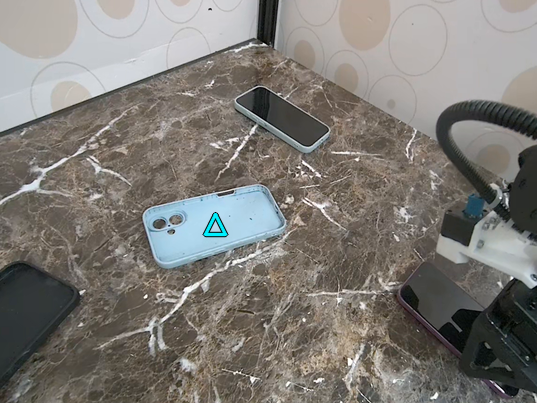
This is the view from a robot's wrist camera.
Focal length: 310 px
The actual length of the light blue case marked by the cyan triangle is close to 151mm.
